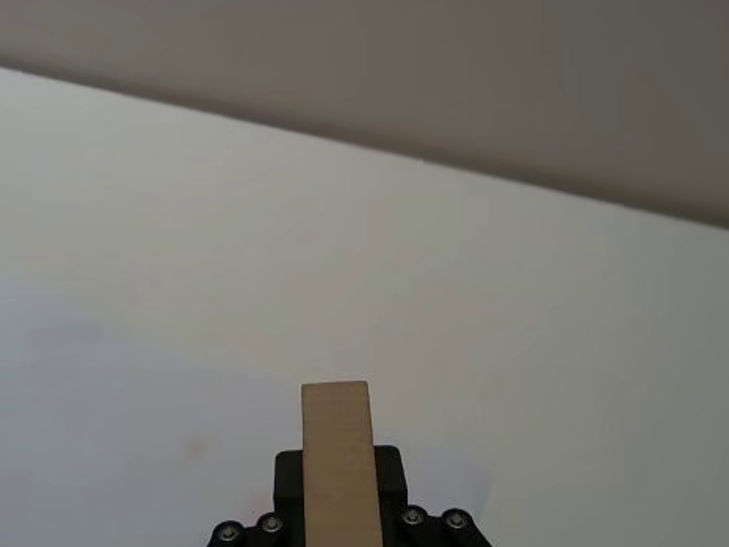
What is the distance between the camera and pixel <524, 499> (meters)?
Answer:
The camera is 0.211 meters from pixel <524, 499>.
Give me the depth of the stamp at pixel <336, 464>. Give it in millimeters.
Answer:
The depth is 152 millimeters.
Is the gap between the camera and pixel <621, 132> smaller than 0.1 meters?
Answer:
no
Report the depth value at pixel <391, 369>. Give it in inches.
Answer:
Its depth is about 9.5 inches.
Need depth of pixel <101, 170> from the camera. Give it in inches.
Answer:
About 12.0 inches.
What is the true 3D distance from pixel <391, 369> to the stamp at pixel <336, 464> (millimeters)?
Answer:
About 91 millimeters.
